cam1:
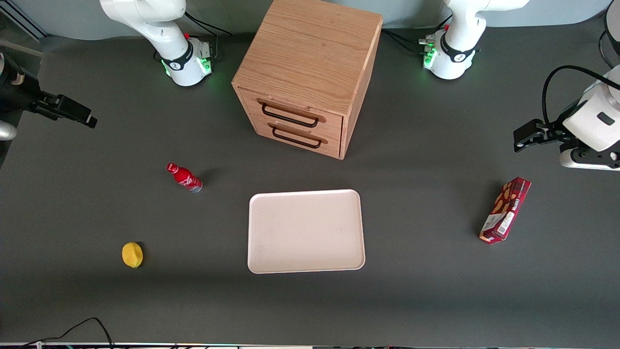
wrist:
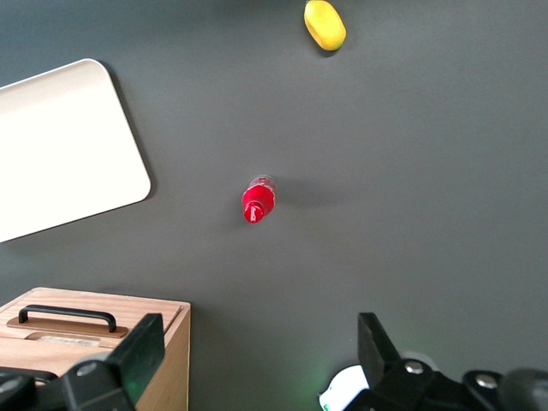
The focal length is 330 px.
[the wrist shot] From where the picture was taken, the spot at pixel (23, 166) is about 62.0 centimetres away.
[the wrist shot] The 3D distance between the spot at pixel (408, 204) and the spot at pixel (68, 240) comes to 67.3 centimetres.
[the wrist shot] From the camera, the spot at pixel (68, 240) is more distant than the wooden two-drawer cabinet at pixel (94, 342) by 10.0 centimetres.
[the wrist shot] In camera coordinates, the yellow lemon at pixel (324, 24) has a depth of 52.7 centimetres.
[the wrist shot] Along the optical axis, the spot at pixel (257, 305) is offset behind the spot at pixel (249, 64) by 10.7 centimetres.
